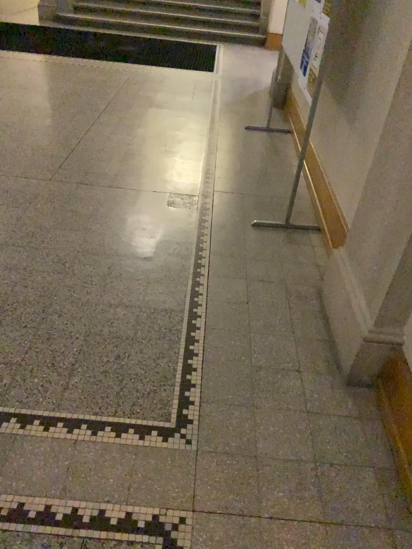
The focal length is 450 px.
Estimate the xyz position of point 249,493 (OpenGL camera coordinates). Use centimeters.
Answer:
(14, -70, -142)

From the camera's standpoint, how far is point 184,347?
1.91 metres

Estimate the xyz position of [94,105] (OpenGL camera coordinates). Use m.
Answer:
(-1.12, 1.65, -4.57)

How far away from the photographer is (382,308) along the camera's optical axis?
1.67 meters

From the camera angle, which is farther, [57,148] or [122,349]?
[57,148]

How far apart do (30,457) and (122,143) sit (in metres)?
2.82

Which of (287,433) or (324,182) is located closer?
(287,433)

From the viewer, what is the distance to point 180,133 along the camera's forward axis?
408cm

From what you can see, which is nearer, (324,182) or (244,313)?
(244,313)

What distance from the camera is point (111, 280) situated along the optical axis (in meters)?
2.24

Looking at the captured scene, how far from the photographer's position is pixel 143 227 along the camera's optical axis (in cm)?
268

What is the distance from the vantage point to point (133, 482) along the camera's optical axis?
1.41 m

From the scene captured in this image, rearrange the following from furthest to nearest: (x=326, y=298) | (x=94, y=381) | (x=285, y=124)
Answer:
1. (x=285, y=124)
2. (x=326, y=298)
3. (x=94, y=381)

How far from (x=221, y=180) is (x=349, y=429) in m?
2.13

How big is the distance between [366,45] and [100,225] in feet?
5.86

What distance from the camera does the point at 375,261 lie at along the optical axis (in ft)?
5.65

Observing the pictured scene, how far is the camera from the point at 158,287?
223 centimetres

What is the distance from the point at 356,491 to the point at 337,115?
213 cm

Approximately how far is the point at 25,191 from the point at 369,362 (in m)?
2.31

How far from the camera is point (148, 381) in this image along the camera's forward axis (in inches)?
68.8

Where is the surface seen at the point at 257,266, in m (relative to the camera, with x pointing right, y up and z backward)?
(0.28, 0.01, -2.47)

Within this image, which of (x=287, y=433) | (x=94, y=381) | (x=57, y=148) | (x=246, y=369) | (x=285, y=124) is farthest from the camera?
(x=285, y=124)

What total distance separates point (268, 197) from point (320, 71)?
3.18ft
